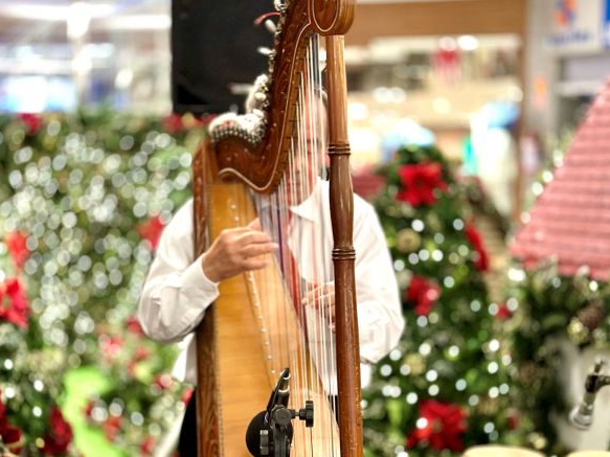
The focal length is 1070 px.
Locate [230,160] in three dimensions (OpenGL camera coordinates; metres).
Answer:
(-0.18, 0.17, -2.61)

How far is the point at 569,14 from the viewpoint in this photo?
841 centimetres

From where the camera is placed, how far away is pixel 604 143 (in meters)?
4.36

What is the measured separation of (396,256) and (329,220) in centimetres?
236

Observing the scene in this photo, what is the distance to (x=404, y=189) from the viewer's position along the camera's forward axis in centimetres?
453

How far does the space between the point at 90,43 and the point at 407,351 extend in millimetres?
6064

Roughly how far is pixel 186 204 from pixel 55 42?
6.94 m

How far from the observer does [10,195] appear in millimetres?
6494

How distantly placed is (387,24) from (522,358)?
19.5 feet

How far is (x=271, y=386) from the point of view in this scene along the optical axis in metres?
2.43

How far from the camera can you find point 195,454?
113 inches

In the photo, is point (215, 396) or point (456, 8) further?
point (456, 8)

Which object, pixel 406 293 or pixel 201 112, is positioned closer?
pixel 201 112

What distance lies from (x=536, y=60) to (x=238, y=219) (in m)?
7.16

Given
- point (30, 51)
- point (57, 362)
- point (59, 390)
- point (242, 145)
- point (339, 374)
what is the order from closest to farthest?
point (339, 374) < point (242, 145) < point (59, 390) < point (57, 362) < point (30, 51)

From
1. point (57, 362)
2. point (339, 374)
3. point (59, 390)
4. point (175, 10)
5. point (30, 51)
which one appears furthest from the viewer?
point (30, 51)

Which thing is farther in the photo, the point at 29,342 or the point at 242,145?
the point at 29,342

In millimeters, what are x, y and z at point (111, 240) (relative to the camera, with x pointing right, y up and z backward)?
(-1167, -69, -6465)

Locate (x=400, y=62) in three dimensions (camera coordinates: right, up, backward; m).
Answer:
(0.98, 1.71, -11.00)

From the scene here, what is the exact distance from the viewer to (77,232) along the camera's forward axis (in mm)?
6530

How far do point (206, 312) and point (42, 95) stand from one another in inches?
272

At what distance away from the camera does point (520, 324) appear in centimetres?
449

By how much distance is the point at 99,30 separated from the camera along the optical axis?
9.67 m
